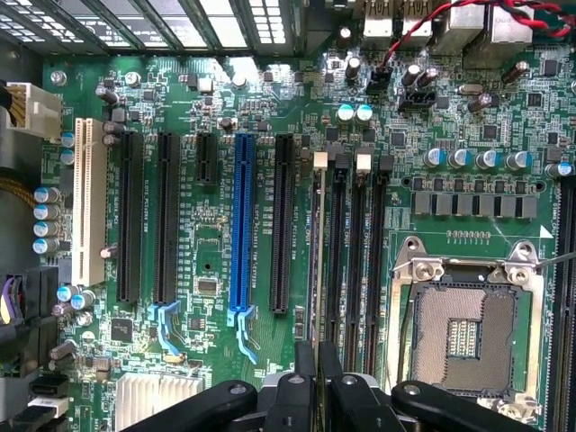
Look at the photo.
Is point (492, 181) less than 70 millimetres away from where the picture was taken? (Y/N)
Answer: N
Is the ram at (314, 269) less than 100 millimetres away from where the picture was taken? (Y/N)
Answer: N
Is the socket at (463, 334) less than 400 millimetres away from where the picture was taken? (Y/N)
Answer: Y
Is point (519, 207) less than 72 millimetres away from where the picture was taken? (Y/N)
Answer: N
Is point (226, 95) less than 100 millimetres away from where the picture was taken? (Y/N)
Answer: N
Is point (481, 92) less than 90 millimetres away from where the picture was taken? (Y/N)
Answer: N
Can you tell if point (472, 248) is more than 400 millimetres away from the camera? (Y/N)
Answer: N
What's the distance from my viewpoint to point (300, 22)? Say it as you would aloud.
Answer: one hundred fifty-six millimetres
